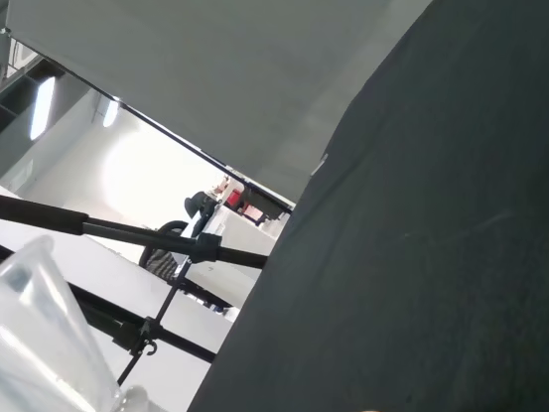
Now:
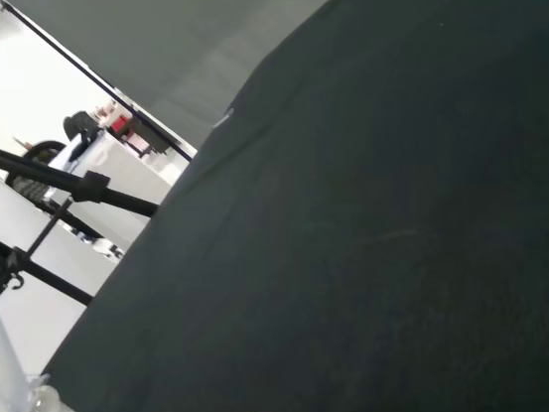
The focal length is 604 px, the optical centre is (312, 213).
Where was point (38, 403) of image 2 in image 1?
[124, 400]
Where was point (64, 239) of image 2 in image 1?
[195, 311]
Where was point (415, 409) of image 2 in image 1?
[528, 387]
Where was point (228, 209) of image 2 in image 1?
[329, 242]
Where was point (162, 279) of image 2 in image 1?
[274, 320]
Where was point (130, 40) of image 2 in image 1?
[231, 115]
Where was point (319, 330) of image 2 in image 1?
[421, 331]
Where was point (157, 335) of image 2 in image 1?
[273, 371]
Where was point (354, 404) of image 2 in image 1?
[464, 396]
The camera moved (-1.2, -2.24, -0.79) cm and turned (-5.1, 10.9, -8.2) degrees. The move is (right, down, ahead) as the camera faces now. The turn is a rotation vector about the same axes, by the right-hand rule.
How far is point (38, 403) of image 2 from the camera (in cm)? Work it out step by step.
Match in image 1: (124, 400)
Lens distortion: small
Corrected for the turn = (124, 400) rotated by (5.1, -10.9, 8.2) degrees = (-29, 317)
Shift in y = 317 - 403 = -86 px
Pixels from centre = 317 - 213 = 104 px
Depth = (focal length · move down - pixels from centre · move ahead) / shift = (604 · (-2.24) - 104 · (-0.79)) / (-86) = (-1352.96 - (-82.16)) / (-86) = -1270.8 / (-86) = 14.8 cm
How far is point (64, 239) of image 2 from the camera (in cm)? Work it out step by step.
Match in image 1: (195, 311)
Lens distortion: small
Corrected for the turn = (195, 311) rotated by (5.1, -10.9, 8.2) degrees = (62, 234)
Shift in y = 234 - 239 = -5 px, too small to triangulate
Estimated depth ≈ 240.4 cm
